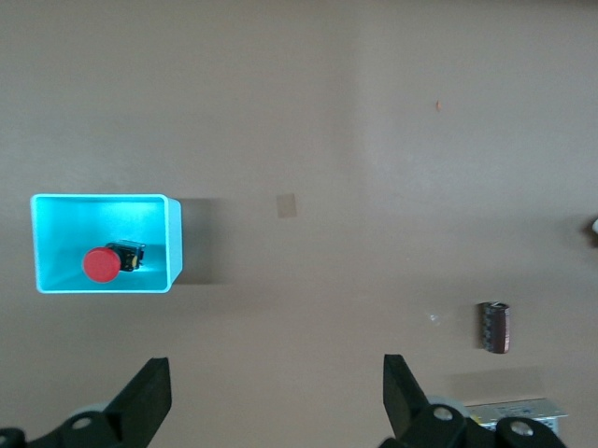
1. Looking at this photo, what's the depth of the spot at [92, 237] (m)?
0.460 meters
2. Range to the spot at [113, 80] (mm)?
443 millimeters
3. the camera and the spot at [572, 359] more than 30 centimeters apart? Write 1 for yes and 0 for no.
1
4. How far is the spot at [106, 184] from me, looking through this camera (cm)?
45.4 centimeters
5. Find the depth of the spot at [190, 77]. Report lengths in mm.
445 millimeters
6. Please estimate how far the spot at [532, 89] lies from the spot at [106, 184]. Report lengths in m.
0.556 meters
